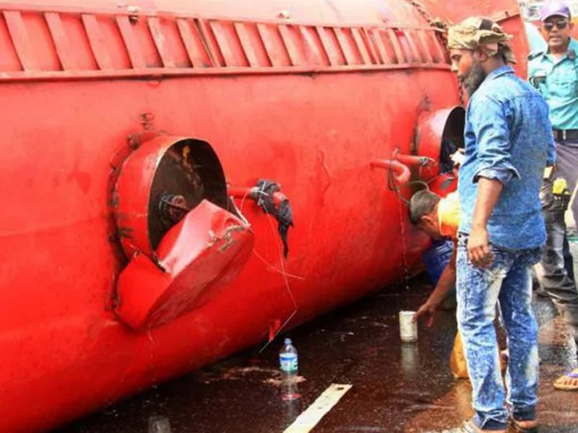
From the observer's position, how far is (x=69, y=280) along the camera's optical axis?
3813 mm

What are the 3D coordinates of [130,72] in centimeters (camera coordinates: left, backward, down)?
(68, -411, -62)

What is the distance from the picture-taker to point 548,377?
5.00 metres

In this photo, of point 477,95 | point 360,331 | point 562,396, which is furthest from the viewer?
point 360,331

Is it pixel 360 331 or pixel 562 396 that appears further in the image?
pixel 360 331

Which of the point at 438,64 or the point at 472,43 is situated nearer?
the point at 472,43

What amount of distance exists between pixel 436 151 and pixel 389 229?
0.59 meters

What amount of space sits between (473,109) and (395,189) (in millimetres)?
2049

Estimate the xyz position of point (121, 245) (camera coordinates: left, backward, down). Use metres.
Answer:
(0.71, -4.02, 0.12)

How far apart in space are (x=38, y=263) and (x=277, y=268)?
1609 millimetres

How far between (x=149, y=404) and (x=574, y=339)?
2.16 metres

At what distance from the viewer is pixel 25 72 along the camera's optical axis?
367 centimetres

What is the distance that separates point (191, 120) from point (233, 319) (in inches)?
42.2

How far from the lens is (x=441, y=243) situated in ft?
20.5

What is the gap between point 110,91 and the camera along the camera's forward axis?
4023 millimetres

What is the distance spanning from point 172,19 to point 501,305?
2.01 metres

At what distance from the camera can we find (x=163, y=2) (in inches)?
177

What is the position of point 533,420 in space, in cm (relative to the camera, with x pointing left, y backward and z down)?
(-108, -424, 90)

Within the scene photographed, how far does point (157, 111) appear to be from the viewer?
4234mm

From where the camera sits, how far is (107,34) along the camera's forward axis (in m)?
4.10

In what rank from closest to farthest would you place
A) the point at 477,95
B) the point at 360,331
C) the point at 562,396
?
the point at 477,95
the point at 562,396
the point at 360,331

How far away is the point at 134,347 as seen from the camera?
422cm

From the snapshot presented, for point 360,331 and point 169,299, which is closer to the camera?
point 169,299
